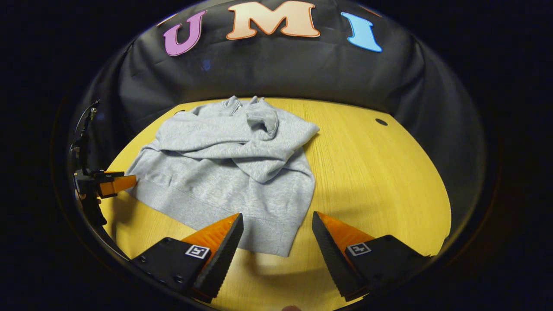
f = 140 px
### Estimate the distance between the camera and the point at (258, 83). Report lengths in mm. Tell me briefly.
502 millimeters from the camera.

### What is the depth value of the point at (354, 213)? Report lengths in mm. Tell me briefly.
182 millimeters, roughly.

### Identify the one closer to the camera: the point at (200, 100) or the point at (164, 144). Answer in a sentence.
The point at (164, 144) is nearer the lens.

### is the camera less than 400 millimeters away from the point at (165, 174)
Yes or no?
yes

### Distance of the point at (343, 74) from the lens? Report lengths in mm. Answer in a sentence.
It's about 420 millimeters away.

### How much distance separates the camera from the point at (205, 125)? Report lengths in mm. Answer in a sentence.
I'd say 318 millimeters.

